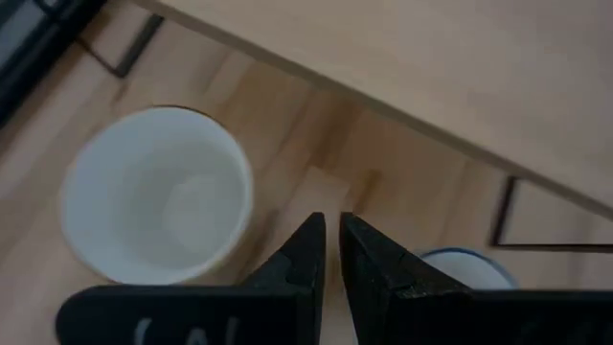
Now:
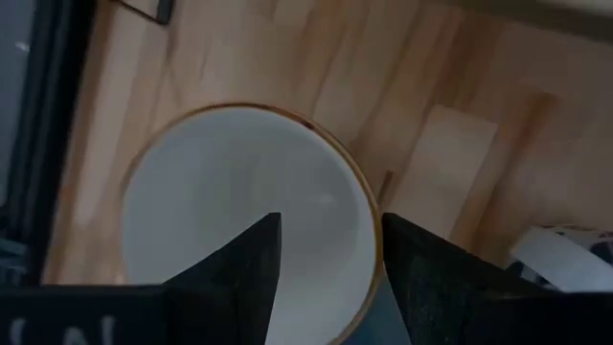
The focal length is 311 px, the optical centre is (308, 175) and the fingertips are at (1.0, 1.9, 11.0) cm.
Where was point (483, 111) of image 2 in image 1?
[341, 175]
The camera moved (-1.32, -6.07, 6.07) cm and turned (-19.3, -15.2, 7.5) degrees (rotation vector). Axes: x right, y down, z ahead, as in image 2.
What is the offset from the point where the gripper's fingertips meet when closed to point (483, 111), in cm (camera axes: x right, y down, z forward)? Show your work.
Same point in image 1: (341, 175)
Lens distortion: small
With the camera's turn undone = (341, 175) rotated by (19.3, 15.2, -7.5) degrees = (427, 51)
Disparity in y = 51 - 111 = -60 px
Pixels from centre = 51 - 175 = -124 px
Depth = (focal length * move down - pixels from centre * move ahead) / disparity = (311 * (-6.07) - (-124) * 6.07) / (-60) = (-1887.77 - (-752.68)) / (-60) = -1135.09 / (-60) = 18.9 cm
Right of the camera = (x - centre x) * depth / focal length = (483 - 308) * 18.9 / 311 = 10.6 cm
Down from the camera = (y - centre y) * depth / focal length = (111 - 175) * 18.9 / 311 = -3.9 cm
Offset = (right, down, depth) - fingertips = (10.6, -3.9, 18.9) - (1.0, 1.9, 11.0) = (9.6, -5.8, 7.9) cm
Would closing now pinch that exact spot? no
